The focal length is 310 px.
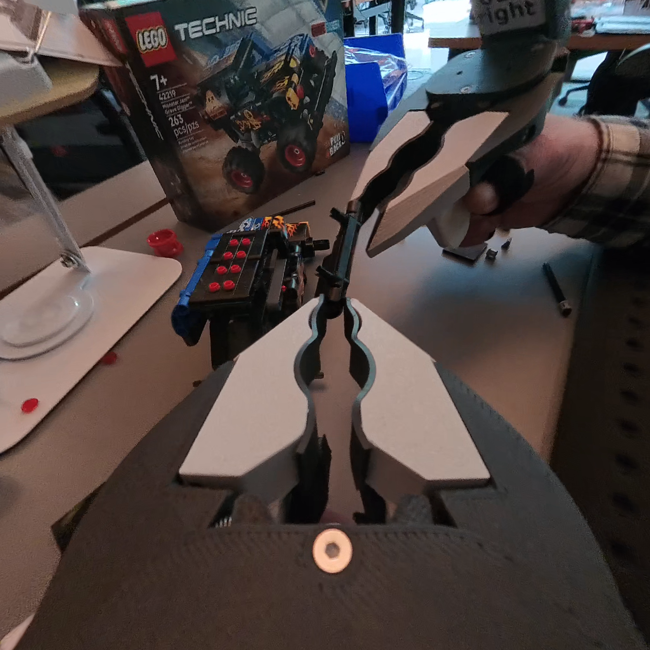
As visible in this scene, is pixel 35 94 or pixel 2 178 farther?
pixel 2 178

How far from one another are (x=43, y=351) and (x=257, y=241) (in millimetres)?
219

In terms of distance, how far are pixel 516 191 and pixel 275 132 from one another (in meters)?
0.306

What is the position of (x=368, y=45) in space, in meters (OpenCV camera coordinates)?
(0.082, -0.506, 0.581)

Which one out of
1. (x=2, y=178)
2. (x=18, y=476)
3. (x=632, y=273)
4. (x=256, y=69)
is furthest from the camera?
(x=2, y=178)

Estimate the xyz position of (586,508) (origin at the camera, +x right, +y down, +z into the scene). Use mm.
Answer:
(125, 88, 142)

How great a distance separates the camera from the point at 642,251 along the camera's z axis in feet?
0.774

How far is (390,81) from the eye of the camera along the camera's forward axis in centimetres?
50.2

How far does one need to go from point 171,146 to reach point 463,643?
0.387 metres

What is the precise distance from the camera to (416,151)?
0.642ft

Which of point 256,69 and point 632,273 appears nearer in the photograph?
point 632,273

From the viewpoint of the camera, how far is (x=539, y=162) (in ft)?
0.624

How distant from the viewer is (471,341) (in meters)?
0.236

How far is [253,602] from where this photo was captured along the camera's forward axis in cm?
4.3

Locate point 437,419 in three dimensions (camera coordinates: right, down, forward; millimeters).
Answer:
(27, 23, 74)

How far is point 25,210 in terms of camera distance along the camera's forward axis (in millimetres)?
2281

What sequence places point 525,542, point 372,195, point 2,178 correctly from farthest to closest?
point 2,178
point 372,195
point 525,542

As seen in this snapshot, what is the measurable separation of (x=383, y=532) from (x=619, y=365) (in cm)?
22.1

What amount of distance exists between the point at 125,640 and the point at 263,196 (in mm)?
429

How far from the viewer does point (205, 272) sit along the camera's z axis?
18.7cm

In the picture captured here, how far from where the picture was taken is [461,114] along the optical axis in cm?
19.4

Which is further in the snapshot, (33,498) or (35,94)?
(35,94)

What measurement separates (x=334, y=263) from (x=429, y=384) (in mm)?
83
